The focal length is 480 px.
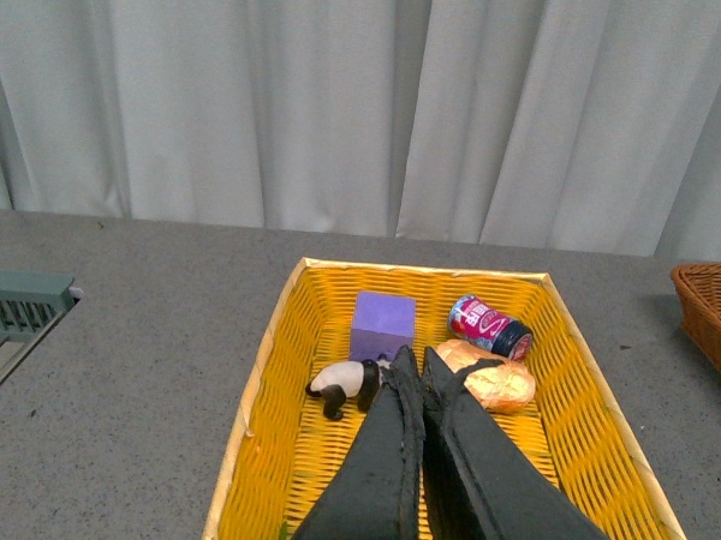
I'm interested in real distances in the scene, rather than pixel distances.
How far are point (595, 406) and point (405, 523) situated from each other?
389 millimetres

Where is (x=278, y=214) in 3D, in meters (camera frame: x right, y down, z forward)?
(-0.125, -0.085, 0.730)

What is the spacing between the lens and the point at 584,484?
0.368m

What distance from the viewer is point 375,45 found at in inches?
22.65

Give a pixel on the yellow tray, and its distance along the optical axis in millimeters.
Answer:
(258, 401), 373 millimeters

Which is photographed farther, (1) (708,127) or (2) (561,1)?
(1) (708,127)

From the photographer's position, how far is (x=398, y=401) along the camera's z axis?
8.0 cm

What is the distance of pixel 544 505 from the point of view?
60mm

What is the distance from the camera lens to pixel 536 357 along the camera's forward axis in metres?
0.486

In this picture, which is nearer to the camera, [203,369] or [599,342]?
[203,369]

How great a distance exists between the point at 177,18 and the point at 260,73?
113 mm

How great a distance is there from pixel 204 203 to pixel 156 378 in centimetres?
32.1

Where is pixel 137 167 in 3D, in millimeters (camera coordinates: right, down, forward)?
(-322, -148, 693)

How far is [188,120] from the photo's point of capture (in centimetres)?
64.6

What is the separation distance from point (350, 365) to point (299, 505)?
12.0cm

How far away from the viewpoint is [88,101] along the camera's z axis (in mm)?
655

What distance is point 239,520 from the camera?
0.302 m

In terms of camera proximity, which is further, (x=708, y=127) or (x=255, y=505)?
(x=708, y=127)
